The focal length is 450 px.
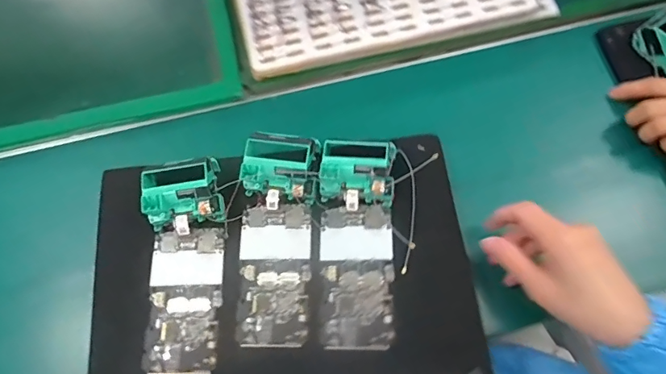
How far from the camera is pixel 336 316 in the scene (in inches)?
15.91

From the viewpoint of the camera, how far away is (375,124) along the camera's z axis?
75.2 cm

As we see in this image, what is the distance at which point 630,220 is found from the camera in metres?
0.599

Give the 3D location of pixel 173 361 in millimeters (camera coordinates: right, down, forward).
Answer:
(-141, 154, 401)

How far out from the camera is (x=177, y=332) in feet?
1.347

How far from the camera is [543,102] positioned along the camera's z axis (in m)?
0.624

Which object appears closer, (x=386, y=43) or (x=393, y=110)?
(x=386, y=43)

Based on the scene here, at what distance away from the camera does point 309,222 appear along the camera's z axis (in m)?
0.441

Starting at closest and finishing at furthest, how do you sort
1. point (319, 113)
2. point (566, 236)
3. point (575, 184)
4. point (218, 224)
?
1. point (566, 236)
2. point (218, 224)
3. point (575, 184)
4. point (319, 113)

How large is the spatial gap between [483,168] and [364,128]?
20.0 centimetres

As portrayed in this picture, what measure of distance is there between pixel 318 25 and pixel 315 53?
3.3 centimetres

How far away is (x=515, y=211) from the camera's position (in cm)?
38.5

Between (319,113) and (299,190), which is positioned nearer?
(299,190)

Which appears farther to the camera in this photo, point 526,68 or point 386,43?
point 526,68

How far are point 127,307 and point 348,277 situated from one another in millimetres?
205

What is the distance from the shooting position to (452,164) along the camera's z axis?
738 mm

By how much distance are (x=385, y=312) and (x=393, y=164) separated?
0.141m

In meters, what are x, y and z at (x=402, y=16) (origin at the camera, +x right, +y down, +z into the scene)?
(0.078, -0.190, 0.508)

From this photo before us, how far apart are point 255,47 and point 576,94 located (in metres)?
0.410

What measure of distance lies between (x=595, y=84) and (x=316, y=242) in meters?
0.405

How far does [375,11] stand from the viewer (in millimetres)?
503

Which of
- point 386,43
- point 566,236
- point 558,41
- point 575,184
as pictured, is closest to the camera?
point 566,236

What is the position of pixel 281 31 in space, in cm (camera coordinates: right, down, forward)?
(-5.6, -17.0, 49.6)
